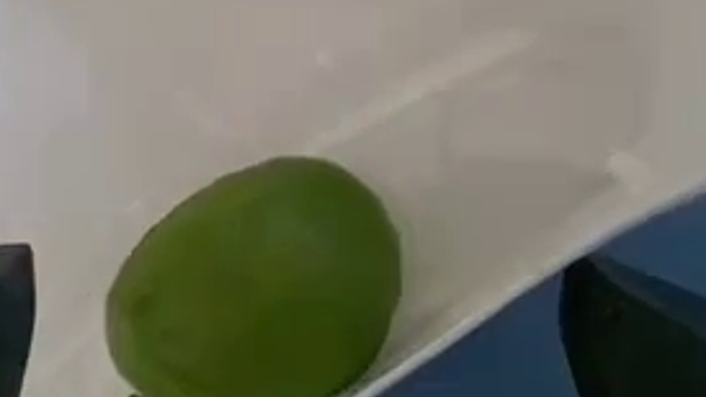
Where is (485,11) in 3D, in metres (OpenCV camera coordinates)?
(0.025, -0.037, 0.168)

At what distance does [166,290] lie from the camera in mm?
134

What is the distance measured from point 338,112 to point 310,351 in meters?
0.06

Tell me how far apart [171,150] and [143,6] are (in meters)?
0.03

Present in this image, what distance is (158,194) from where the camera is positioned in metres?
0.18

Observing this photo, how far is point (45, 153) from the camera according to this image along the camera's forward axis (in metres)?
0.18

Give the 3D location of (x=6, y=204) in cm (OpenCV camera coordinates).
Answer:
(-8.1, 0.2, 18.5)

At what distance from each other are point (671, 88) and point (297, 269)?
7.4cm

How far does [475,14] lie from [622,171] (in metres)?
0.04

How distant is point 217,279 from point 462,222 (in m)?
0.06

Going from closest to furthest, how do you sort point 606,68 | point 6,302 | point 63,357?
point 6,302, point 606,68, point 63,357

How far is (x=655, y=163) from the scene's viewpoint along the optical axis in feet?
0.51

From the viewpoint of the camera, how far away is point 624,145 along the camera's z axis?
159 millimetres

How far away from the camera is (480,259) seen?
0.17m

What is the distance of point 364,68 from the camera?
0.568ft

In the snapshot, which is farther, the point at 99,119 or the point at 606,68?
the point at 99,119

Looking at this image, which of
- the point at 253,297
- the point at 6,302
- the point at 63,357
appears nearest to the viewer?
the point at 6,302

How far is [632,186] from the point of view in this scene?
0.16 metres

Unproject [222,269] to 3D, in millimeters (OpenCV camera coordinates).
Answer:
(-21, 11, 132)

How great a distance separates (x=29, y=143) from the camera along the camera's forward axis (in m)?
0.18

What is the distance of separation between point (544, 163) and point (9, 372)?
10.6cm

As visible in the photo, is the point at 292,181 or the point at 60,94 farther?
the point at 60,94
